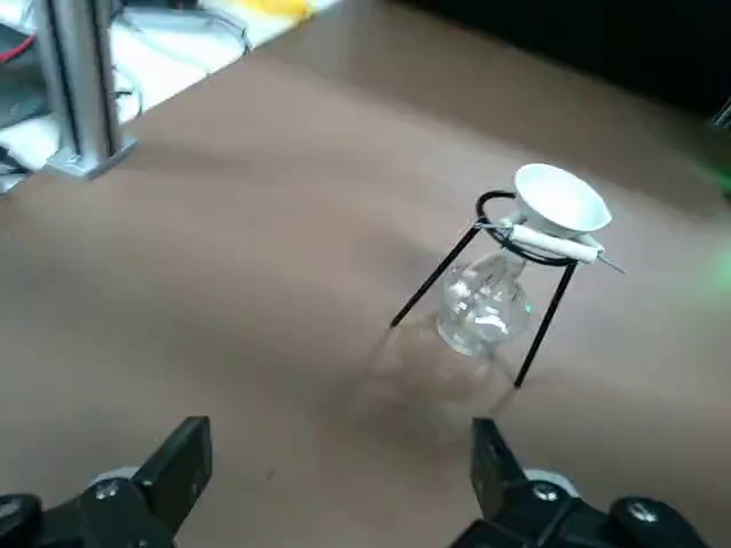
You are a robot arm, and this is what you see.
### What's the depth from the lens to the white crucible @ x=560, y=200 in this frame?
28.6 cm

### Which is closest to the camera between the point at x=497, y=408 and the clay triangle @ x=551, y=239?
the clay triangle @ x=551, y=239

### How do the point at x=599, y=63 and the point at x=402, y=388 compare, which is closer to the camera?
the point at x=402, y=388

